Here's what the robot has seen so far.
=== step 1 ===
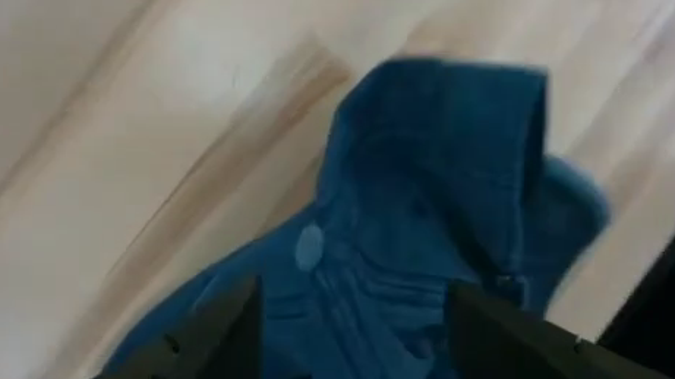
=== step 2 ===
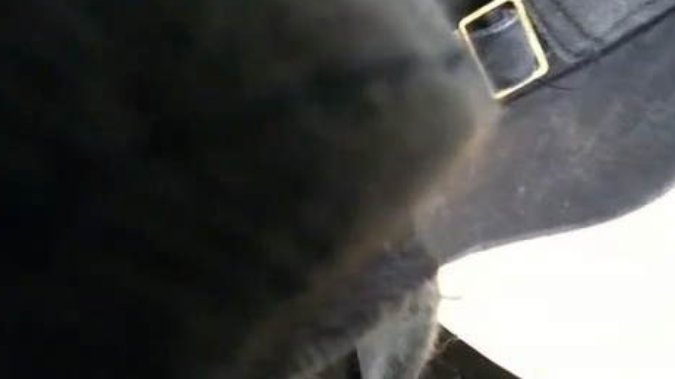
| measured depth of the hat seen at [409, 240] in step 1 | 20.6 centimeters |
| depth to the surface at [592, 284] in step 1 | 36.1 centimeters |
